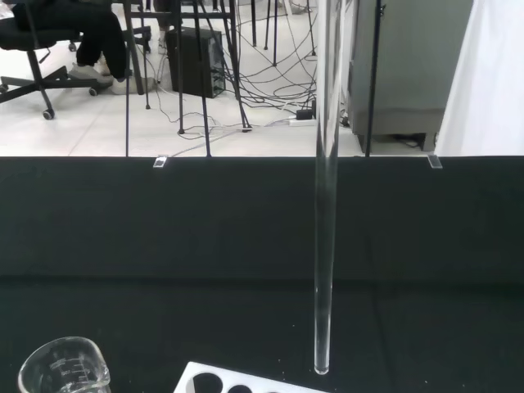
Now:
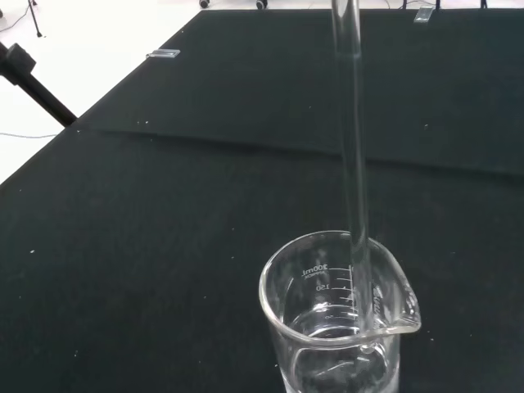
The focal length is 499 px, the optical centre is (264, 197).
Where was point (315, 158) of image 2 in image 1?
[75, 281]
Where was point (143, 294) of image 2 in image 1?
out of view
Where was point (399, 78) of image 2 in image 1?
[139, 213]
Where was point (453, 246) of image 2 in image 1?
[162, 330]
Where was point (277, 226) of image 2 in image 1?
[45, 337]
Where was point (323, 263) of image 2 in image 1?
[63, 358]
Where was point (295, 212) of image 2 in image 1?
[59, 324]
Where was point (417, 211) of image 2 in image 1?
[143, 310]
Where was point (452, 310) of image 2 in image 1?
[157, 371]
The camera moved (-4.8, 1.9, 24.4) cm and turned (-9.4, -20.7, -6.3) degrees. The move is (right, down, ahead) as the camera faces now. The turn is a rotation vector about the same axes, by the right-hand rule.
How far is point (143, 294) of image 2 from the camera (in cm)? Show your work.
In image 1: out of view, so can't triangulate
Depth by eye ≈ 37.5 cm
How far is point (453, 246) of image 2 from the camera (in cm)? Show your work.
In image 1: (162, 330)
Lens distortion: small
Without the rotation = (162, 330) rotated by (9.4, 20.7, 6.3) degrees = (336, 242)
Shift in x = 336 − 453 = -117 px
Pixels from centre = 336 − 264 = 72 px
Depth = (focal length × move right − pixels from centre × move ahead) / shift = (499 × (-4.8) − 72 × 24.4) / (-117) = (-2395.2 − 1756.8) / (-117) = -4152 / (-117) = 35.5 cm
